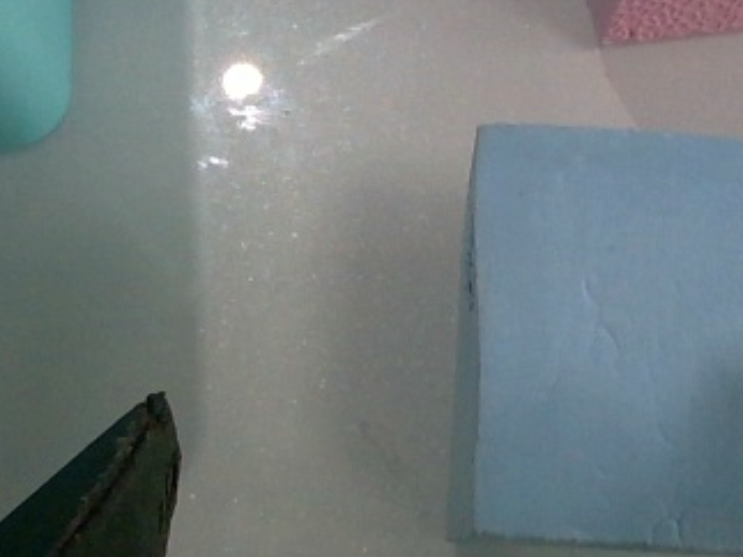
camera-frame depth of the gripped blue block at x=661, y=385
roughly 12.5 centimeters
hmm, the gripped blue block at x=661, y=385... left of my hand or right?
right
